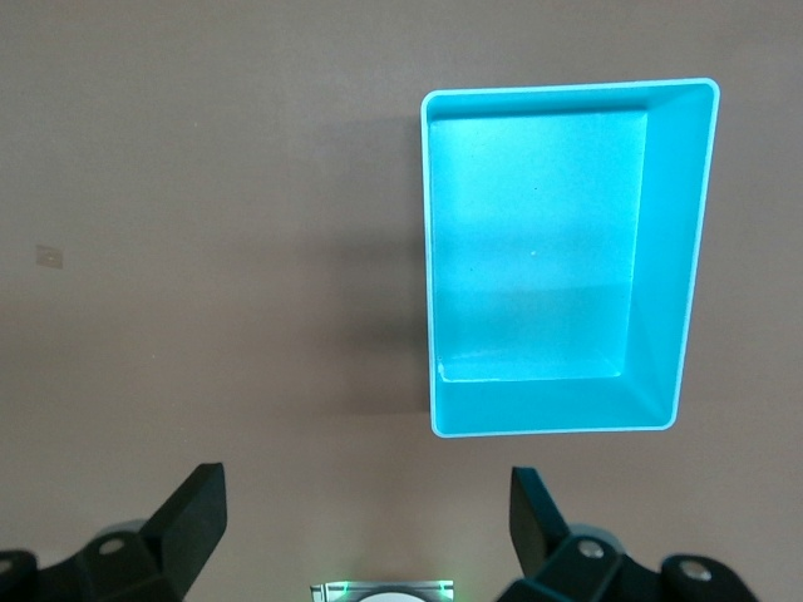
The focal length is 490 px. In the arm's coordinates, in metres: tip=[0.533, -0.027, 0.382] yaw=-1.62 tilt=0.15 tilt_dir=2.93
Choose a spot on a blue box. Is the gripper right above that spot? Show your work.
Blue box: pixel (565, 191)
Spot straight below the gripper: (398, 266)
Gap right in the image ~ 0.178 m
Gap up in the image ~ 0.079 m
Image right, in the arm's axes = (cos(yaw), sin(yaw)) = (cos(-1.62), sin(-1.62)) = (-0.049, -0.999)
Image up, in the arm's axes = (-sin(yaw), cos(yaw)) = (0.999, -0.049)
Move = gap right * image right + gap up * image up = 0.178 * (-0.049, -0.999) + 0.079 * (0.999, -0.049) = (0.070, -0.182) m
Goal = tip + move = (0.533, -0.027) + (0.070, -0.182) = (0.603, -0.209) m
Length of the move = sqrt(0.070**2 + (-0.182)**2) = 0.195 m
Lined up (within 0.02 m)? 0.195 >= 0.02, so no
